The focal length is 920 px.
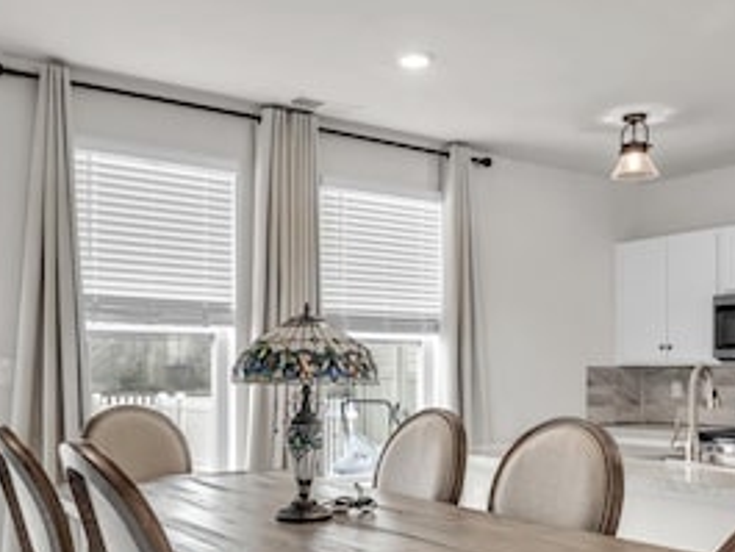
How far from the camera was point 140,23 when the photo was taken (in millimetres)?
3687

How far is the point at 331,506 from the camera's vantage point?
8.08 ft

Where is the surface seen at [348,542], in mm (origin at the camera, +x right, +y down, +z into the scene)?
(-43, 611, 2048)

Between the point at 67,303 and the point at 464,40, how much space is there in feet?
6.53

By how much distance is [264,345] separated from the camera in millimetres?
2317

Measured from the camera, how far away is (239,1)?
3.47 metres

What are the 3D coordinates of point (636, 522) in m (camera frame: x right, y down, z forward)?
(0.95, 0.88, 3.14)

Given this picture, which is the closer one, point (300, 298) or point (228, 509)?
point (228, 509)

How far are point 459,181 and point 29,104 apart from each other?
2350 mm

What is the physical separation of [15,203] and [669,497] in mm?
2939

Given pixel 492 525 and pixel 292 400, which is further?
pixel 292 400

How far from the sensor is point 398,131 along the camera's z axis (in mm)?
5221

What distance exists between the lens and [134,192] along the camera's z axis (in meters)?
4.40

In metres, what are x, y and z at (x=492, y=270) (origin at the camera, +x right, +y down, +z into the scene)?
(0.77, -0.02, 5.66)

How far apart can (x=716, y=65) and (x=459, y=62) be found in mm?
1118

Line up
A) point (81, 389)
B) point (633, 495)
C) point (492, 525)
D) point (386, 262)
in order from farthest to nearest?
point (386, 262) > point (81, 389) > point (633, 495) > point (492, 525)

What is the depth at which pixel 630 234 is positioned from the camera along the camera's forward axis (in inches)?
252

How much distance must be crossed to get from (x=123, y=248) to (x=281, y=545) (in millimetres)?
2603

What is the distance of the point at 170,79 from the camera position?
4357 millimetres

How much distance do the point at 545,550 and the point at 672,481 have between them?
1041 millimetres

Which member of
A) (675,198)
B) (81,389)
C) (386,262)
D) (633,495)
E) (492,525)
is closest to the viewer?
(492,525)

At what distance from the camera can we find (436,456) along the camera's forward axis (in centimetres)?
296

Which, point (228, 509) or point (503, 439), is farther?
point (503, 439)
